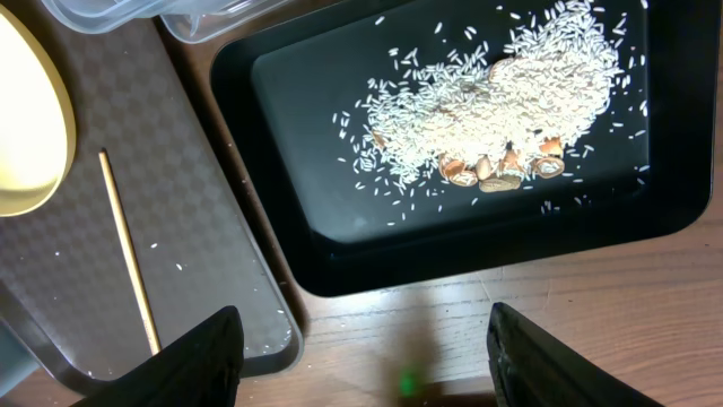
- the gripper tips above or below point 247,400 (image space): Above.
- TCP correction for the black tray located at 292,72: 47 millimeters left / 47 millimeters up.
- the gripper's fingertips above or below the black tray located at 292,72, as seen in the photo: Below.
